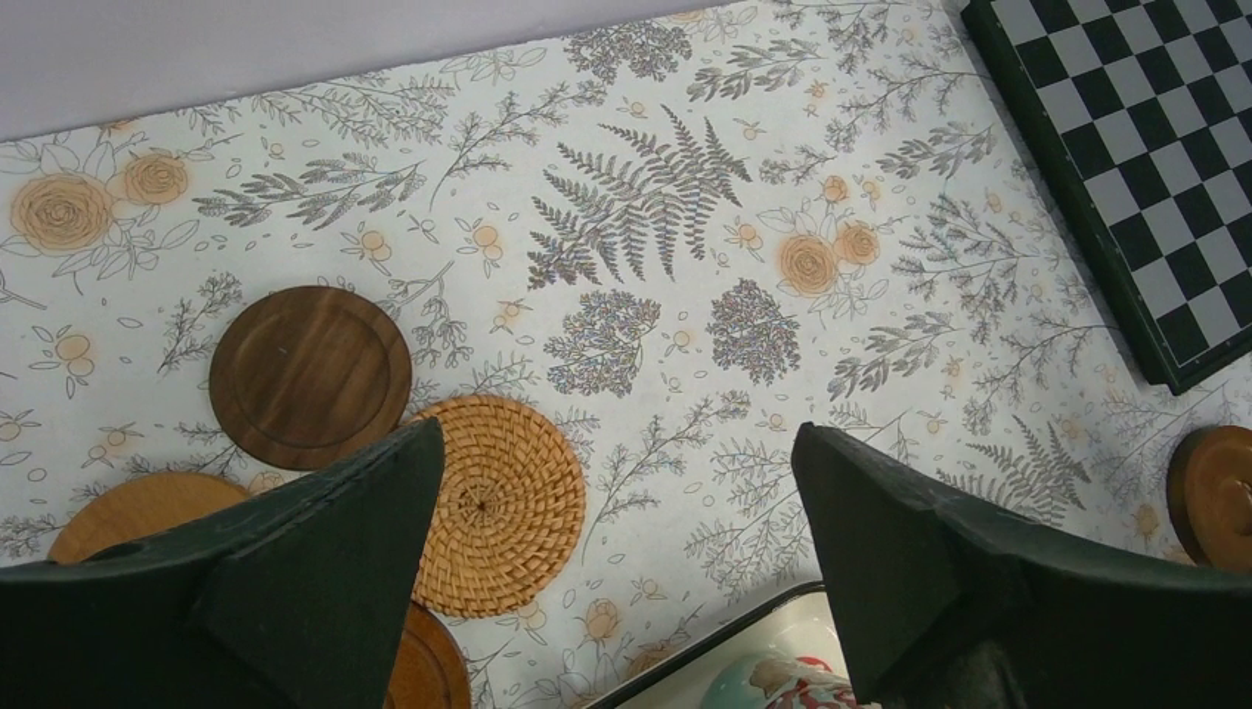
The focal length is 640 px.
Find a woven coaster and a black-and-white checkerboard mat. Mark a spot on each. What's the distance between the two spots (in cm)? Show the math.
Woven coaster: at (495, 502), depth ≈ 31.5 cm
Black-and-white checkerboard mat: at (1137, 148), depth ≈ 45.7 cm
Offset across the image ≈ 49.1 cm
Depth offset = 45.7 − 31.5 = 14.2 cm
Total distance = √(offset across the image² + depth offset²) = √(49.1² + 14.2²) = 51.1 cm
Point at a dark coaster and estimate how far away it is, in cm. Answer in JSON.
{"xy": [310, 377], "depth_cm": 30.3}
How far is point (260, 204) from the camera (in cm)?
31.8
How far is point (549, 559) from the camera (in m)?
0.316
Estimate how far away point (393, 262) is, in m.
0.329
